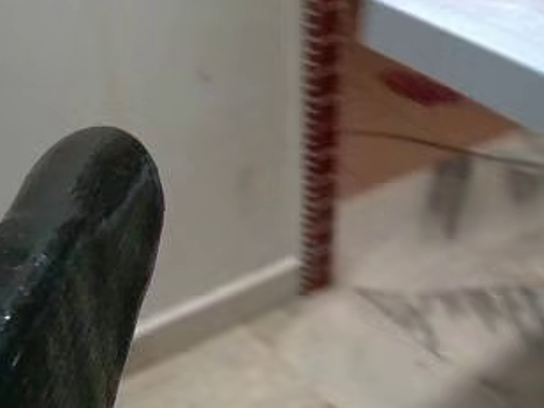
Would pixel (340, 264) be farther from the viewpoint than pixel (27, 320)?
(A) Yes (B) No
(A)

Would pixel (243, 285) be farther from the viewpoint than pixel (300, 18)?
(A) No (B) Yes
(B)

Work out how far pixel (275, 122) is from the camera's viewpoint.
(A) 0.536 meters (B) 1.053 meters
(B)

